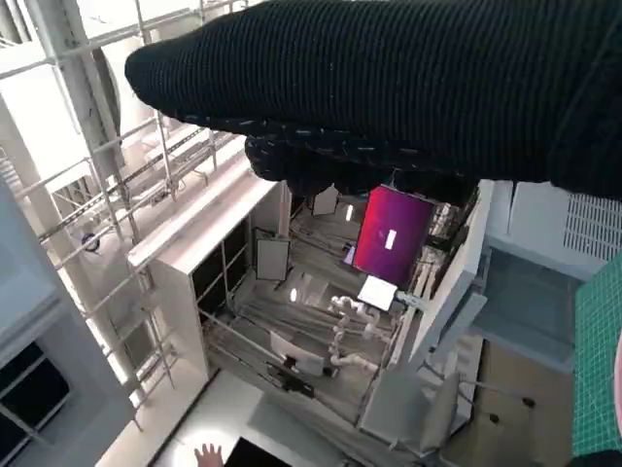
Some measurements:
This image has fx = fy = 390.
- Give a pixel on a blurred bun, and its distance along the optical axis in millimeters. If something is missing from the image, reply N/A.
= N/A
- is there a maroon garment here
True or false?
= false
- is the spot at pixel x=410, y=17 further away than 30 millimetres from cam
True or false?
= true
- Give a pixel on a glove, and its distance along the optical axis in millimeters. If something is missing from the image, reply N/A.
= x=389, y=88, 59 millimetres
- What's the straight distance from the spot at pixel x=362, y=104 over to the spot at pixel x=324, y=65? (Unit: millimeters)
= 9
